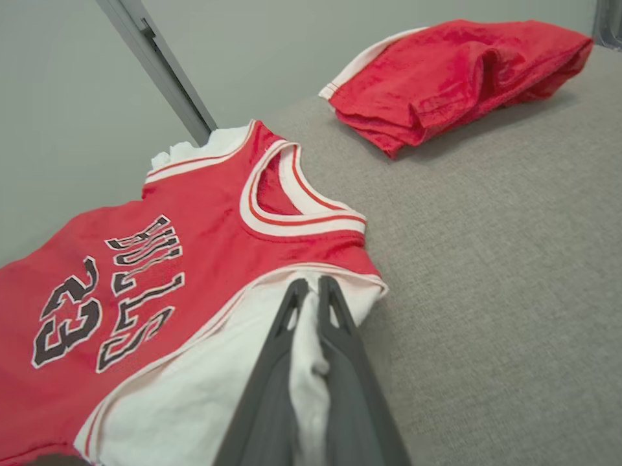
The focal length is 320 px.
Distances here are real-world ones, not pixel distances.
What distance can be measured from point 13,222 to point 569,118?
1.132m

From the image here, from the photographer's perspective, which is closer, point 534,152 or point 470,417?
point 470,417

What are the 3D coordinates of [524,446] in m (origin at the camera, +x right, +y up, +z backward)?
(0.087, -0.086, -0.121)

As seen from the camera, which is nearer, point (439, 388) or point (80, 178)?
point (439, 388)

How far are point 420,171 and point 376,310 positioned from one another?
0.120m

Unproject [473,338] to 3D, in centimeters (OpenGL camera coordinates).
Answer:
(8.0, -5.2, -15.5)

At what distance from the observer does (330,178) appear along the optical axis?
27.6 centimetres

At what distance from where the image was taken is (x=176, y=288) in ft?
0.734

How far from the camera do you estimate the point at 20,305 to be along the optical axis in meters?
0.293

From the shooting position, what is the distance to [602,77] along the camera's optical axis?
10.31 inches

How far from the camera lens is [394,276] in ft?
0.632

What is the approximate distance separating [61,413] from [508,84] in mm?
367

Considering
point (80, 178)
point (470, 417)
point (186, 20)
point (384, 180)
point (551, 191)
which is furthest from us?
point (80, 178)

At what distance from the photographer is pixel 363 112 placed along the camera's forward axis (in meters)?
0.283

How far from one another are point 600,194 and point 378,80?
0.662 feet

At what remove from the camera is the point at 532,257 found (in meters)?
0.175

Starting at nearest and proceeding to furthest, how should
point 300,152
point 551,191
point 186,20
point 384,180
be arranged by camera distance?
point 551,191, point 384,180, point 300,152, point 186,20

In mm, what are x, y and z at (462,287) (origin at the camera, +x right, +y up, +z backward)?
(83, -30, -175)

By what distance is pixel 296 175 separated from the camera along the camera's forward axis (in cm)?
28.7

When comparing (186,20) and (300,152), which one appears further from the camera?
(186,20)

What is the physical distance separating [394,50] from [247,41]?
0.470 meters

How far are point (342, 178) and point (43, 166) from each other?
0.823 m

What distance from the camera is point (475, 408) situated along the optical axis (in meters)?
0.135
